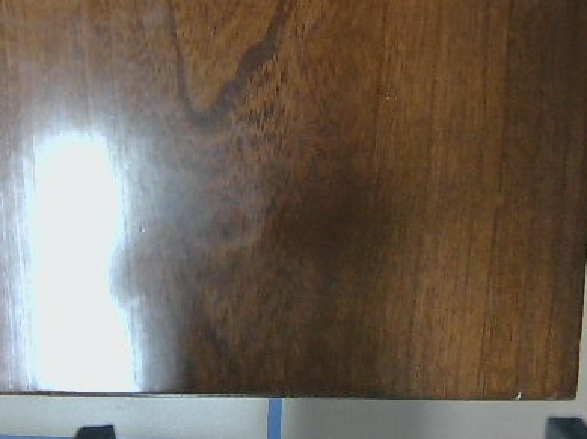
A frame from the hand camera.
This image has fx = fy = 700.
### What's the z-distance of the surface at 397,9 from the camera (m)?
About 0.286 m from the camera.

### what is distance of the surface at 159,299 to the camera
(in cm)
I'd estimate 29.8 cm.

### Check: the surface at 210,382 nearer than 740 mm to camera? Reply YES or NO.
YES

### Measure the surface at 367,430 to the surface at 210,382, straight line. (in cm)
Roughly 26.0 cm in a straight line.

